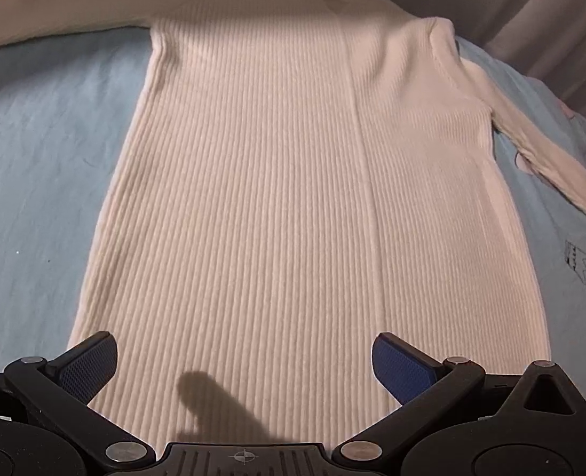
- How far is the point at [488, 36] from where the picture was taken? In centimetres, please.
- 58.1 centimetres
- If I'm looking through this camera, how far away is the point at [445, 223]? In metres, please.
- 0.306 metres
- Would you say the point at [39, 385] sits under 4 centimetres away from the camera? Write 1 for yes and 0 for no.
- 0
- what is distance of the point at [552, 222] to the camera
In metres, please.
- 0.379 metres
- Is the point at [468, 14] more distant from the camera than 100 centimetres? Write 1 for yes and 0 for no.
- 0
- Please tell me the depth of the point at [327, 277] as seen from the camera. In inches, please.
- 9.6 inches
